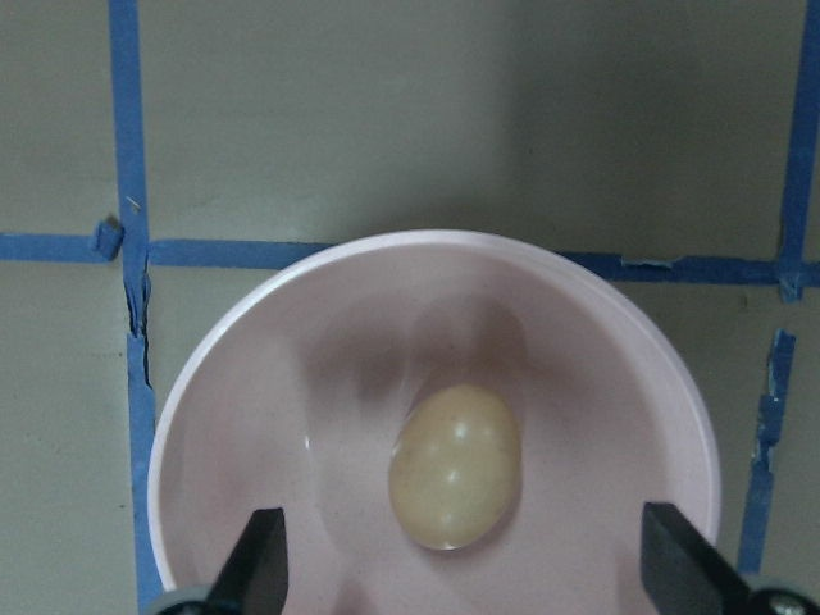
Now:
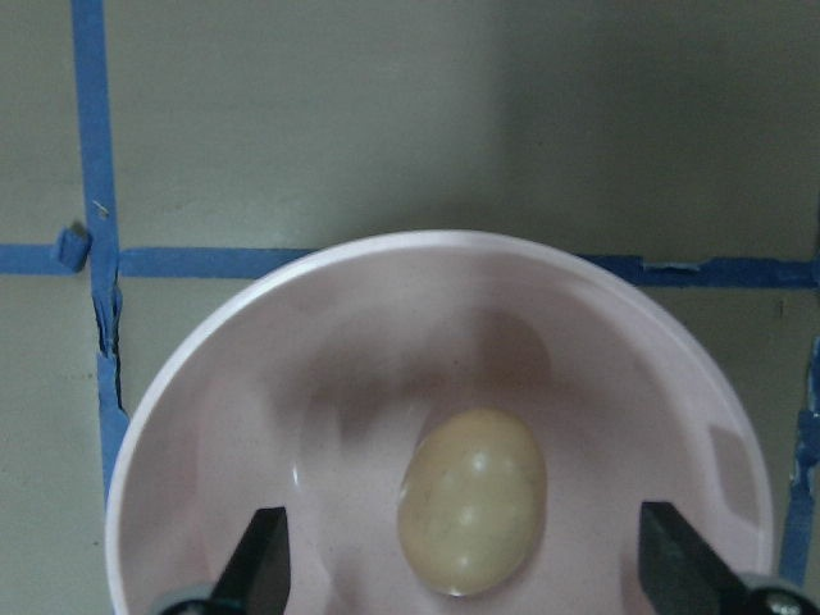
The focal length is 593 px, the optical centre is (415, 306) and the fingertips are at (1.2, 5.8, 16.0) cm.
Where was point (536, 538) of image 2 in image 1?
[513, 500]
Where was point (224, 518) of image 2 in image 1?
[244, 480]
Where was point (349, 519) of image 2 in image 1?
[349, 480]
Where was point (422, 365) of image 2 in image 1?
[418, 347]
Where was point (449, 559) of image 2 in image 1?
[433, 516]
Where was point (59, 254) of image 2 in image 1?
[96, 244]
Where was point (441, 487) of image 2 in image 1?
[427, 452]
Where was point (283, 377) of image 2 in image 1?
[298, 357]
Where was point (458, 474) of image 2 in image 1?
[442, 441]
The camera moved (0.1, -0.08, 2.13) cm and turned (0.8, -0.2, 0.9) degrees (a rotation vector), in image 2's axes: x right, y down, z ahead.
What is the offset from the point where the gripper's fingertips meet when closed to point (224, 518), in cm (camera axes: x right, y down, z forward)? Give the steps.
In image 1: (244, 480)
Lens distortion: small
Without the rotation = (244, 480) rotated by (-0.8, 0.2, -0.9) degrees = (248, 492)
Parallax in y = 492 − 518 = -26 px
Pixels from centre = 492 − 306 = 186 px
Depth = (focal length × move down − pixels from centre × move ahead) / parallax = (593 × (-0.08) − 186 × 2.13) / (-26) = (-47.44 − 396.18) / (-26) = -443.62 / (-26) = 17.1 cm
Right of the camera = (x − centre x) × depth / focal length = (224 − 415) × 17.1 / 593 = -5.5 cm
Down from the camera = (y − centre y) × depth / focal length = (518 − 306) × 17.1 / 593 = 6.1 cm
From the fingertips = (right, down, depth) − fingertips = (-5.5, 6.1, 17.1) − (1.2, 5.8, 16.0) = (-6.7, 0.3, 1.1) cm
Would closing now pinch that exact spot? no
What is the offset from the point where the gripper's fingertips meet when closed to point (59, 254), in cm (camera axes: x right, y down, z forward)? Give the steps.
In image 1: (96, 244)
Lens distortion: small
Without the rotation = (96, 244) rotated by (-0.8, 0.2, -0.9) degrees = (98, 257)
Parallax in x = 98 − 59 = 39 px
Pixels from centre = 98 − 415 = -317 px
Depth = (focal length × move right − pixels from centre × move ahead) / parallax = (593 × 0.1 − (-317) × 2.13) / 39 = (59.3 − (-675.21)) / 39 = 734.51 / 39 = 18.8 cm
Right of the camera = (x − centre x) × depth / focal length = (59 − 415) × 18.8 / 593 = -11.3 cm
Down from the camera = (y − centre y) × depth / focal length = (254 − 306) × 18.8 / 593 = -1.6 cm
From the fingertips = (right, down, depth) − fingertips = (-11.3, -1.6, 18.8) − (1.2, 5.8, 16.0) = (-12.5, -7.4, 2.8) cm
Would closing now pinch that exact spot? no
